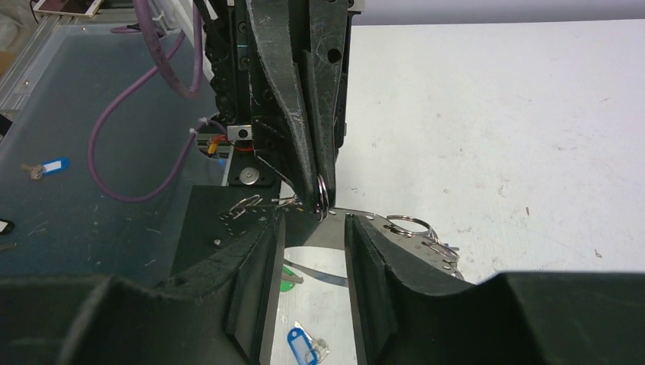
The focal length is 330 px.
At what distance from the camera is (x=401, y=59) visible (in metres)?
0.598

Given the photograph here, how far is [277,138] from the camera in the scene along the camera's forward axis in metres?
0.195

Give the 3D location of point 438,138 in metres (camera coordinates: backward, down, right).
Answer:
(-0.512, -0.068, 0.184)

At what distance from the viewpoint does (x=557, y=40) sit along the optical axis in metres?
0.594

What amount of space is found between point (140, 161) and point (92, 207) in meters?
0.096

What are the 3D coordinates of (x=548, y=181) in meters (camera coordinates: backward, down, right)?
(-0.465, -0.001, 0.326)

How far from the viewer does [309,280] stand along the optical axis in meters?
0.422

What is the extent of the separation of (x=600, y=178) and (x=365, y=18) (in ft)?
1.581

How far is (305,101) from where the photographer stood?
0.551ft

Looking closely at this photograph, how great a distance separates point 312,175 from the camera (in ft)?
0.493

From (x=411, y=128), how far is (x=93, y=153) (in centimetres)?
51.9

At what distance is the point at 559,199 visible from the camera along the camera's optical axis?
1.480ft

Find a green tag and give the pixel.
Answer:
[287,283]

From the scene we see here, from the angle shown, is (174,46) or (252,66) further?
(174,46)

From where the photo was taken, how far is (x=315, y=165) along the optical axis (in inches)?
6.05

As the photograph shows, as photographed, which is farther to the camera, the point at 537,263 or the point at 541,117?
the point at 541,117

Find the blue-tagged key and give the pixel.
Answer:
[303, 344]

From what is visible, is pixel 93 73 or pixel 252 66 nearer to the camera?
pixel 252 66

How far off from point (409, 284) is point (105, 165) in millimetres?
588
